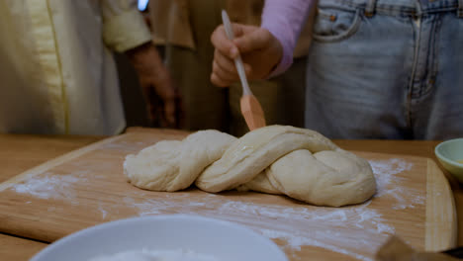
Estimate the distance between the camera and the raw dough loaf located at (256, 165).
Around 75.6 centimeters.
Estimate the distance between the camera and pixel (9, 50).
Around 101.6 centimeters.
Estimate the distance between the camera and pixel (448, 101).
Around 96.8 centimeters.
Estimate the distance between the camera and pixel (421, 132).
Around 101.3 centimeters.
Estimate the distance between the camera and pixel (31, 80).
Around 104.1 centimeters.
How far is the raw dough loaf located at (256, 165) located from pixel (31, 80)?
Just about 51.0 centimeters.
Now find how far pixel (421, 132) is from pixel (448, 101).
About 7.7 centimeters apart.
